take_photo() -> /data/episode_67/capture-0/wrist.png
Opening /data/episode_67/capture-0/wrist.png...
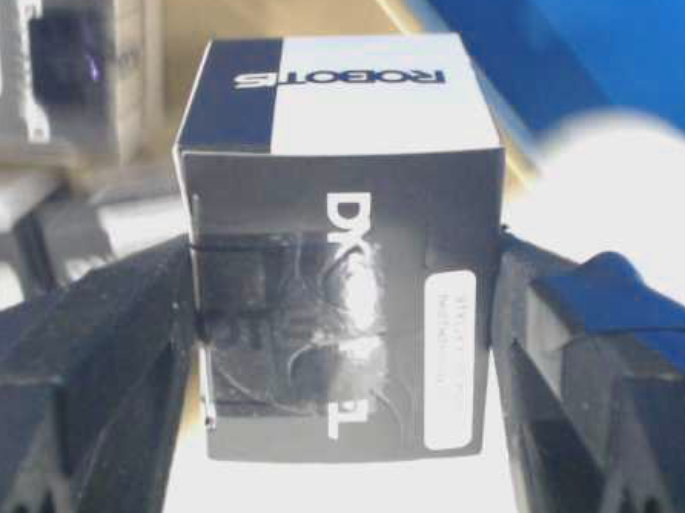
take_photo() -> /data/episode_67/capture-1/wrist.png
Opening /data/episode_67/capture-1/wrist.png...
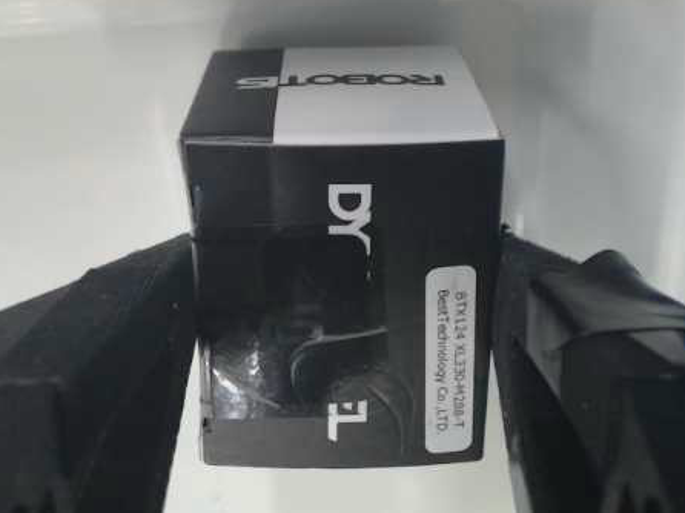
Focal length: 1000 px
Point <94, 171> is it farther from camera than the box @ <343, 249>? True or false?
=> True
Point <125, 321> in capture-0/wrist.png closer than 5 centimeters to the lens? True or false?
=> False
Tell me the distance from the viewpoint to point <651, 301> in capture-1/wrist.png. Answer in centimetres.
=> It's 11.9 centimeters away.
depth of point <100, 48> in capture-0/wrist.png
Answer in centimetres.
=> It's 29.8 centimeters away.
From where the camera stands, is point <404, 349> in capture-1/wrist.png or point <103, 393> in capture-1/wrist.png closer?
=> Point <103, 393> in capture-1/wrist.png, by the look of it.
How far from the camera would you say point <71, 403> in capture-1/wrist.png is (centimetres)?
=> Point <71, 403> in capture-1/wrist.png sits about 9.4 centimeters away.
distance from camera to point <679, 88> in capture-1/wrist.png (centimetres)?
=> Looks like 17.4 centimeters.
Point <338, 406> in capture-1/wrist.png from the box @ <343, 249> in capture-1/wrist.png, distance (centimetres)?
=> 2.7 centimeters
